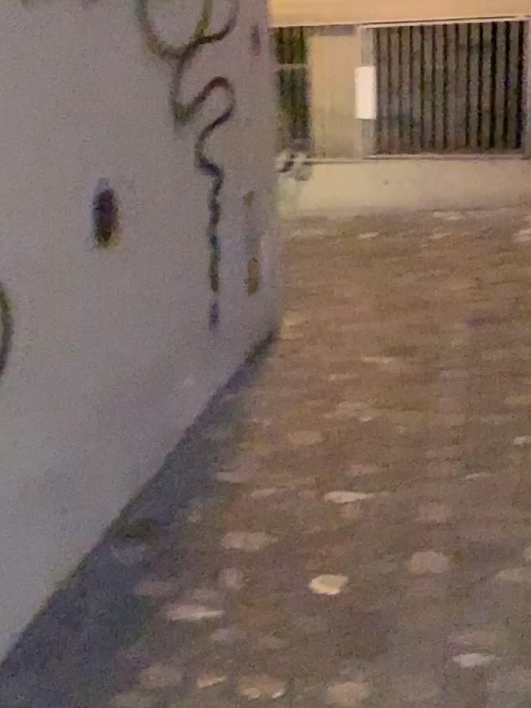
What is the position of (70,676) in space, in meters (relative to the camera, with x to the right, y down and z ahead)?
(-0.35, 0.57, 2.37)

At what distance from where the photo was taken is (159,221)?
3.21m

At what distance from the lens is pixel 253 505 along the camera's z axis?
302 centimetres

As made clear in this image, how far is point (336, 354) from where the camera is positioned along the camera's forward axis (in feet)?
13.1

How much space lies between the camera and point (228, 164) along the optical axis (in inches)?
145

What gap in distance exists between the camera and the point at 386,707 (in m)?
2.27

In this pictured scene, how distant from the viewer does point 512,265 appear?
487 centimetres

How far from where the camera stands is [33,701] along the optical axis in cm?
229

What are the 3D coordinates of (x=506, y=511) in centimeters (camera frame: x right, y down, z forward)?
(52, 34, 294)

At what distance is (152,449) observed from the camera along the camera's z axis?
10.5 feet

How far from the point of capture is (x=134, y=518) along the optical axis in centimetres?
296

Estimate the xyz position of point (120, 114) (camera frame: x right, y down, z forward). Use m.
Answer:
(-0.31, -0.52, 2.92)
